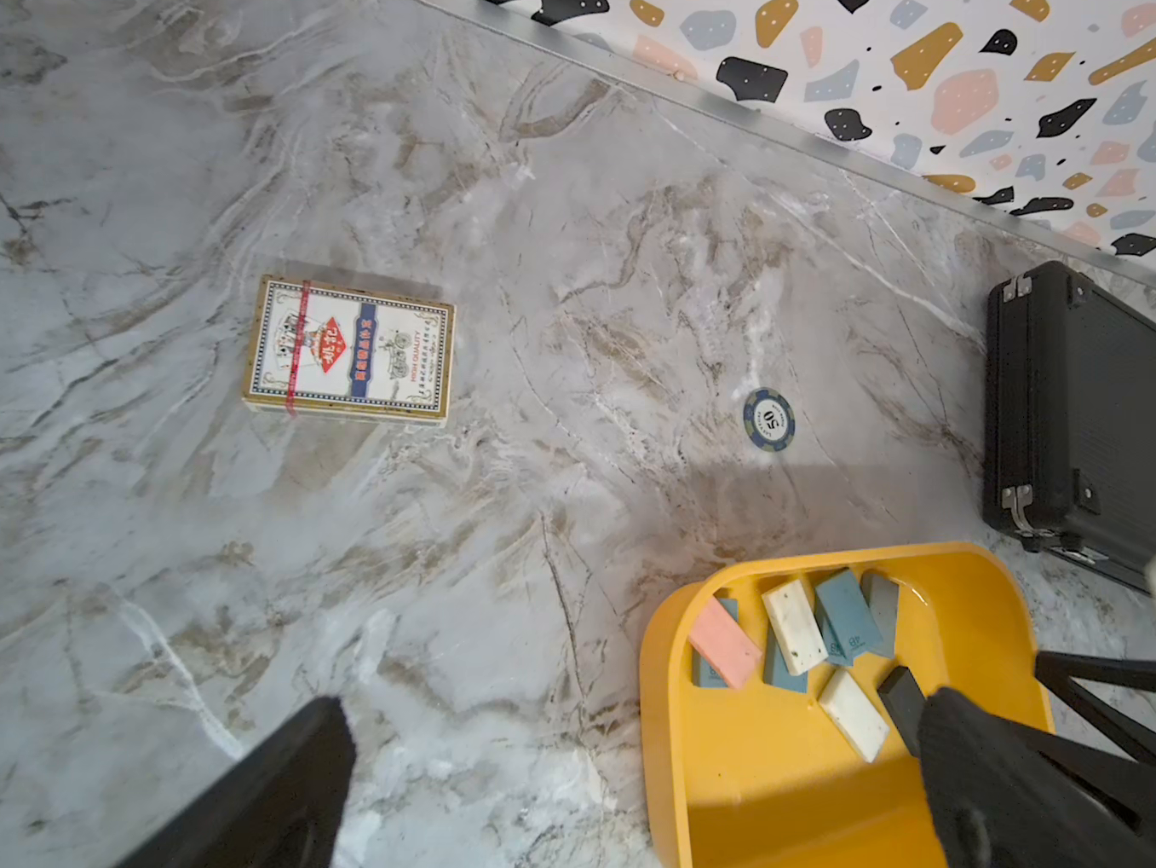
Relative to the card pack, is the yellow storage box at [655, 705] up or down in the image?
Answer: Down.
which direction does the yellow storage box at [655, 705] need to be dragged to reach the card pack, right or left?
Answer: Left.
Is the card pack thinner than 0.9 inches in width? Return a boolean.
Answer: False
